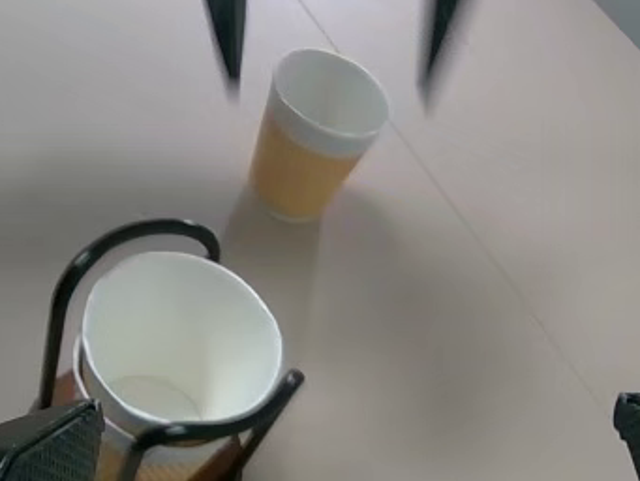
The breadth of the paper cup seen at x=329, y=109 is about 6 centimeters.
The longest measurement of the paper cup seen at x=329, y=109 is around 10 centimeters.
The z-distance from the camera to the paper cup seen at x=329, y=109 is 46 centimeters.
